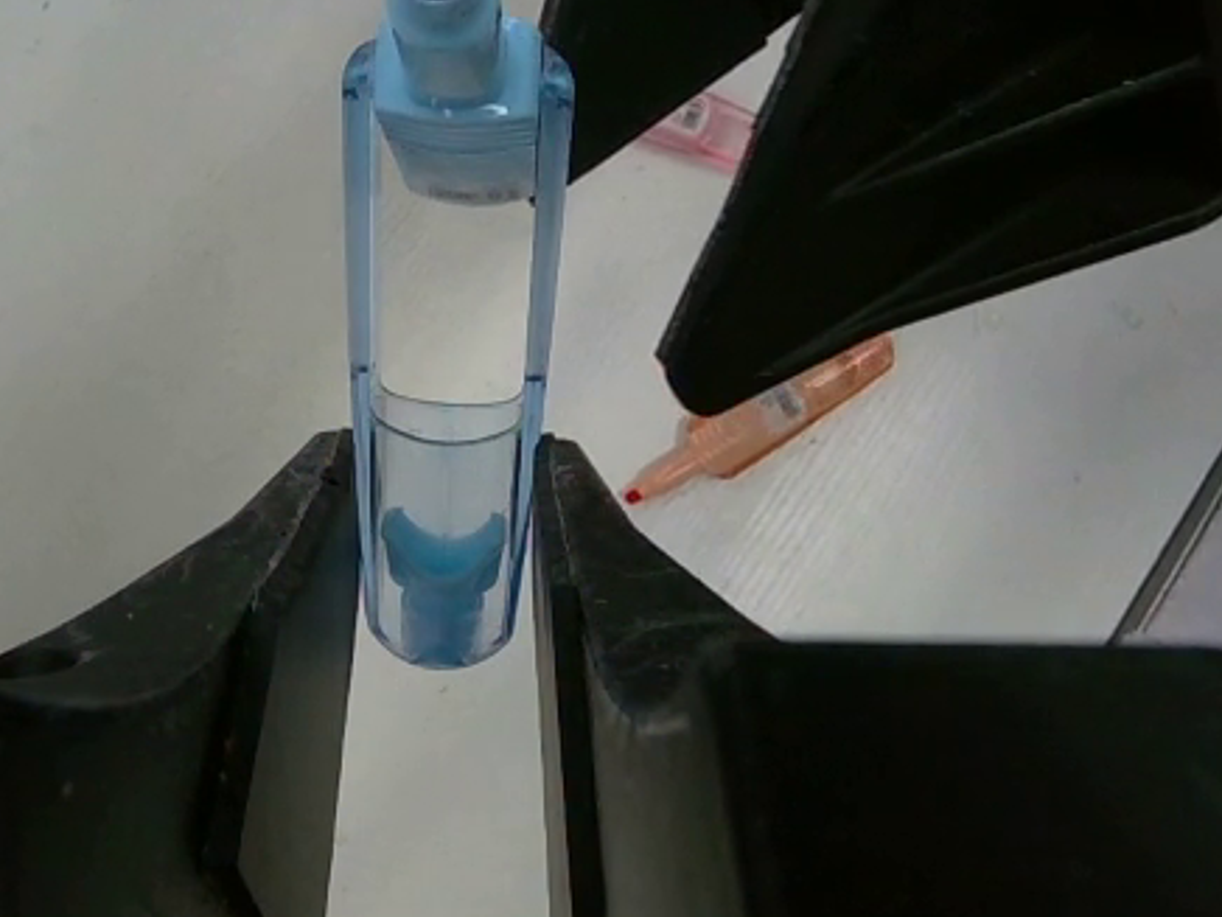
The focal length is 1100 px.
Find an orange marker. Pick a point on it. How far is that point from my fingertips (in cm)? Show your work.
Where the fingertips would meet: pixel (449, 465), depth ≈ 14.9 cm
Orange marker: pixel (724, 444), depth ≈ 41.2 cm
Ahead = object depth − fingertip depth = 41.2 − 14.9 = 26.3 cm
Right of the fingertips ≈ 9.3 cm
Down from the fingertips ≈ 2.2 cm
Straight-line distance = √(ahead² + right² + down²) = √(26.3² + 9.3² + 2.2²) = 28.0 cm
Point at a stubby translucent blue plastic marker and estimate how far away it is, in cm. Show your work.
Position in the image: (463, 91)
Edges: (347, 290), (554, 305)
Apparent size = √((554 − 347)² + (305 − 290)²) = 208 px
Physical size ≈ 2.5 cm
Depth = focal length × physical size ÷ apparent size = 1100 × 2.5 ÷ 208 = 13.2 cm
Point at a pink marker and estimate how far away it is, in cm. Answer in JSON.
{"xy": [713, 127], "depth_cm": 42.5}
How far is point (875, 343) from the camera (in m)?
0.420
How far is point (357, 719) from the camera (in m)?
0.413
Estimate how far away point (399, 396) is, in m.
0.138
